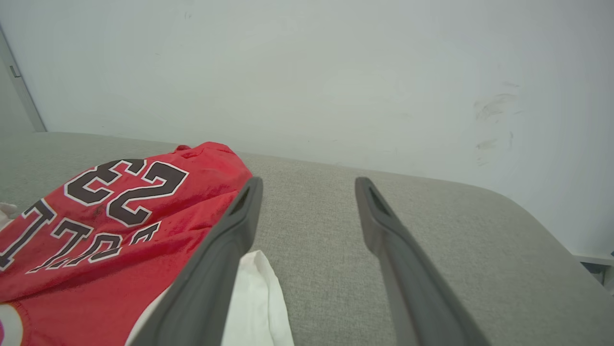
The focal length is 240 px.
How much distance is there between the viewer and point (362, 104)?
0.574 m

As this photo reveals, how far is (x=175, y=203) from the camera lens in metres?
0.262

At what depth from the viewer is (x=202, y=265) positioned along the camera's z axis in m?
0.068

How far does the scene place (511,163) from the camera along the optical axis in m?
0.573

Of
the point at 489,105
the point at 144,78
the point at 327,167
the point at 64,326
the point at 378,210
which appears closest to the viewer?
the point at 378,210

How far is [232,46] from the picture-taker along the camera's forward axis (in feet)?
1.847

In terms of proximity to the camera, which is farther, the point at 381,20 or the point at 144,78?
the point at 144,78

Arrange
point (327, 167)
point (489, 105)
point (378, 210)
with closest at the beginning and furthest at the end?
point (378, 210)
point (327, 167)
point (489, 105)

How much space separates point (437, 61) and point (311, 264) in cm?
51.1

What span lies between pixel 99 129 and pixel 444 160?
1.071m

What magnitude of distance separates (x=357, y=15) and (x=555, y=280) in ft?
1.781

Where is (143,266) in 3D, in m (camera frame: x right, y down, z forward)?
(-0.151, 0.089, 0.213)

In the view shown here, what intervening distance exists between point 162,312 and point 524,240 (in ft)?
1.366

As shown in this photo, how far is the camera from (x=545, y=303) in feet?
0.716

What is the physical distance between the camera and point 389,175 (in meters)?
0.442

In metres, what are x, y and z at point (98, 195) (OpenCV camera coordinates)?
(-0.218, 0.026, 0.239)

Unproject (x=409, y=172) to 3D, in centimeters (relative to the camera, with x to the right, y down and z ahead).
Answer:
(28.5, 0.4, 63.6)

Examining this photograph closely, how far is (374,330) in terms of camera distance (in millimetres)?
191

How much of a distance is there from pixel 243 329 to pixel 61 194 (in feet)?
0.747

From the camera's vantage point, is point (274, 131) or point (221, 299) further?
point (274, 131)

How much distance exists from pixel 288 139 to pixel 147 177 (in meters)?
0.418

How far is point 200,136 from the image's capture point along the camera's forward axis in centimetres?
70.0

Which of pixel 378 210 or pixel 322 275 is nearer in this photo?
pixel 378 210
